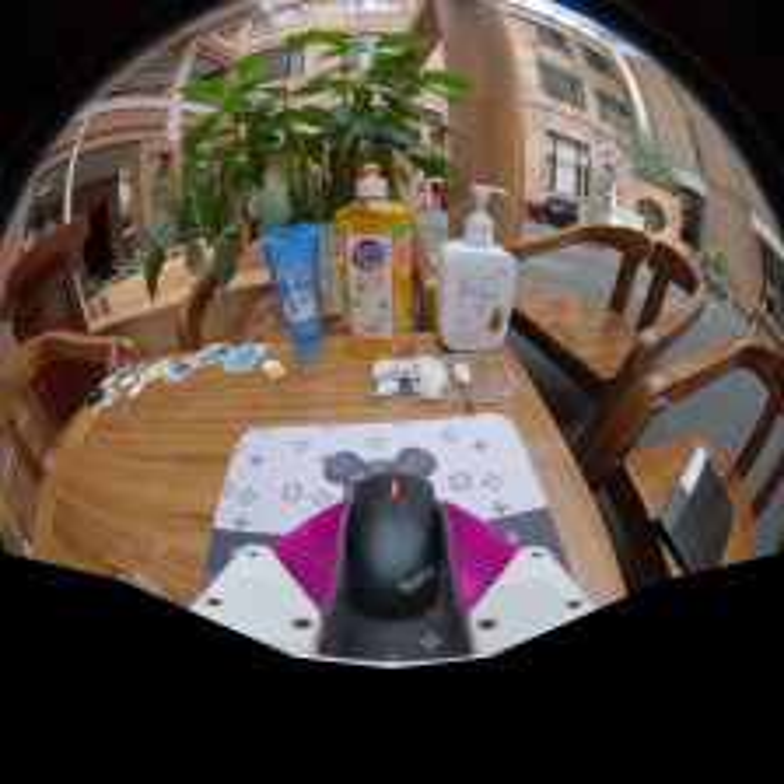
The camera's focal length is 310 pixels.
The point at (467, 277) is 97 mm above the tabletop.
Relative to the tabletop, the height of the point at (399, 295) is 76 mm.
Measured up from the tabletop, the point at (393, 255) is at 122 mm.
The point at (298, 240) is 144 mm above the tabletop.
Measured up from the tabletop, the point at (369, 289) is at 86 mm.
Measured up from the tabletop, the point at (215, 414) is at 0 mm.
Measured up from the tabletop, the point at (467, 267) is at 107 mm.
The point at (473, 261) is 115 mm above the tabletop.
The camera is 201 mm above the tabletop.
